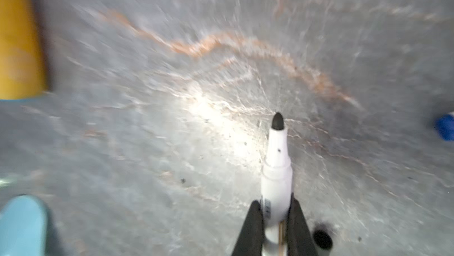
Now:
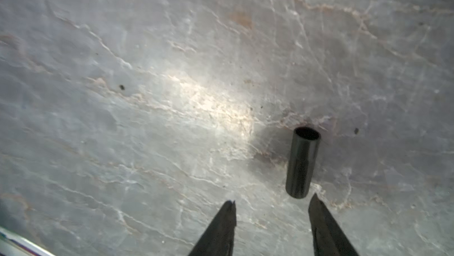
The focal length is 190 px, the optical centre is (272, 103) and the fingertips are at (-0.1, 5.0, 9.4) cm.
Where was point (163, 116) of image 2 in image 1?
[211, 205]
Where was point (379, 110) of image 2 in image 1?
[377, 227]
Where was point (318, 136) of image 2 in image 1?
[330, 238]
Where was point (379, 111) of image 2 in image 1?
[378, 228]
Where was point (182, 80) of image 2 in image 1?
[231, 184]
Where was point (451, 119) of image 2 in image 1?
[431, 242]
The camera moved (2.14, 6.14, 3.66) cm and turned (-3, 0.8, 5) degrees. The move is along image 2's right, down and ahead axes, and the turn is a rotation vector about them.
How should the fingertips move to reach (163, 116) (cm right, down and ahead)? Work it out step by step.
In image 1: (211, 205)
Lens distortion: small, but non-square pixels can throw off triangulation
Depth ≈ 11.1 cm
Right of the camera = (x - centre x) * depth / focal length = (163 - 272) * 11.1 / 190 = -6.4 cm
Down from the camera = (y - centre y) * depth / focal length = (116 - 103) * 11.1 / 190 = 0.8 cm
From the fingertips = (right, down, depth) - fingertips = (-6.4, 0.8, 11.1) - (-0.1, 5.0, 9.4) = (-6.3, -4.2, 1.7) cm
Would the fingertips close on that exact spot? no
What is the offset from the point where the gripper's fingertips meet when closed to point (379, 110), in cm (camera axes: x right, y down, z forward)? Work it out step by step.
In image 1: (377, 227)
Lens distortion: small, but non-square pixels can throw off triangulation
Depth ≈ 9.4 cm
Right of the camera = (x - centre x) * depth / focal length = (379 - 272) * 9.4 / 190 = 5.3 cm
Down from the camera = (y - centre y) * depth / focal length = (110 - 103) * 9.4 / 190 = 0.3 cm
From the fingertips = (right, down, depth) - fingertips = (5.3, 0.3, 9.4) - (-0.1, 5.0, 9.4) = (5.4, -4.7, 0.0) cm
Would the fingertips close on that exact spot? no
